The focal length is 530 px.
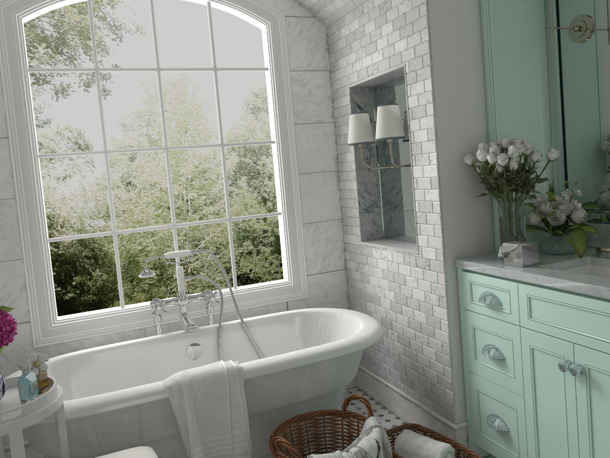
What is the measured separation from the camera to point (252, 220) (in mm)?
9046

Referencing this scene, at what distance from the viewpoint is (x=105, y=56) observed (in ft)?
26.5

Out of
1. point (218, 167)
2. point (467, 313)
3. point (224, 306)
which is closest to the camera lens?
point (467, 313)

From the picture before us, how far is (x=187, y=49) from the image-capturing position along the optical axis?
28.0ft

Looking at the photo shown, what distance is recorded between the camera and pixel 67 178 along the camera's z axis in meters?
7.92

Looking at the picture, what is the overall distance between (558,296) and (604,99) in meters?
1.17

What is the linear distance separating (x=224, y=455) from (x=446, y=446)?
3.46ft

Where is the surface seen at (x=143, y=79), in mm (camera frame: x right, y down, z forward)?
(-2542, -2006, 8296)

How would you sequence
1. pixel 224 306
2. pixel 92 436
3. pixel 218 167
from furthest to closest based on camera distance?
1. pixel 218 167
2. pixel 224 306
3. pixel 92 436

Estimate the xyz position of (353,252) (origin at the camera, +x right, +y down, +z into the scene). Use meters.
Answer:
(0.36, 0.34, 3.90)

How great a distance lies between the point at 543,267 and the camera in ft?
8.30

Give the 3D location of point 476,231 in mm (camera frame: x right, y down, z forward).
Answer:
(973, 138, 2988)

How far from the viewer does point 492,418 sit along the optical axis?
109 inches

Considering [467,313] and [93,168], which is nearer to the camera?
[467,313]

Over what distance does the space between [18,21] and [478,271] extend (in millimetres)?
3000

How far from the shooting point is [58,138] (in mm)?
7851

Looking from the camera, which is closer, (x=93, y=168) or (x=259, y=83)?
(x=93, y=168)

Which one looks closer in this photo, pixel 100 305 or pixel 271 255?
pixel 100 305

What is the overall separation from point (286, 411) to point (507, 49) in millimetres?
2329

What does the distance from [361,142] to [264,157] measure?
18.9ft

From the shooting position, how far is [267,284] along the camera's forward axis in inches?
150

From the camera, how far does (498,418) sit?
2.74 metres

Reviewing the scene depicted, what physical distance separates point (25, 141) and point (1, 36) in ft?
2.04
